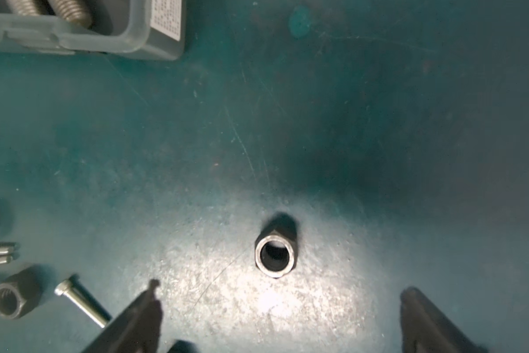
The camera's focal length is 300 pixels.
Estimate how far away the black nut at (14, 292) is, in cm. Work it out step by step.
Physical span ≈ 2.3 cm
Edges: (7, 277), (26, 314)
Span in the image = √((26 - 7)² + (314 - 277)²) = 42 px
Distance from the camera = focal length · physical span / span in the image = 300 · 2.3 / 42 = 16.4 cm
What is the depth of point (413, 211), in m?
0.150
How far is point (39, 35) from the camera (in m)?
0.124
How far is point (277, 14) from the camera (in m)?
0.158
